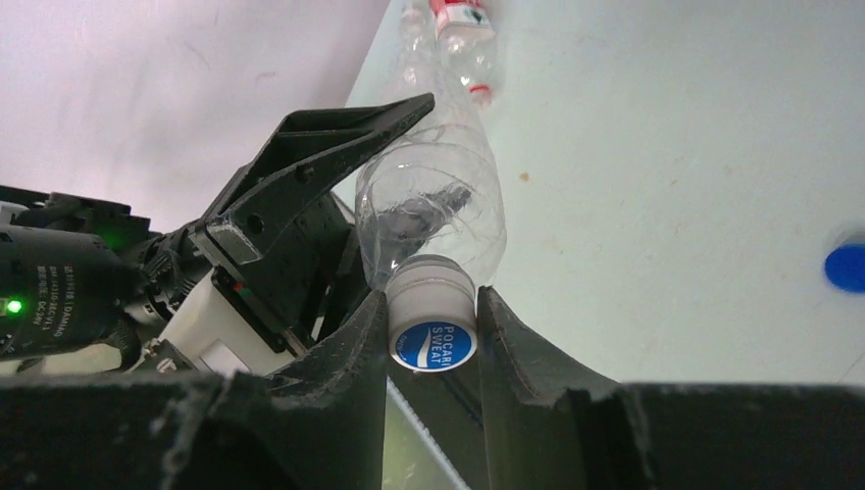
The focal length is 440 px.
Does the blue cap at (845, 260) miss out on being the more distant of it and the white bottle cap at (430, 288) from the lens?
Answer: No
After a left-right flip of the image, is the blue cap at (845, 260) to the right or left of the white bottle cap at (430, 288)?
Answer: Left
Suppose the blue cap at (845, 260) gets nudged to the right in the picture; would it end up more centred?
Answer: No
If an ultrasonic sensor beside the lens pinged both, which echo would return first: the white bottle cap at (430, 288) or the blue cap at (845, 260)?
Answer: The white bottle cap
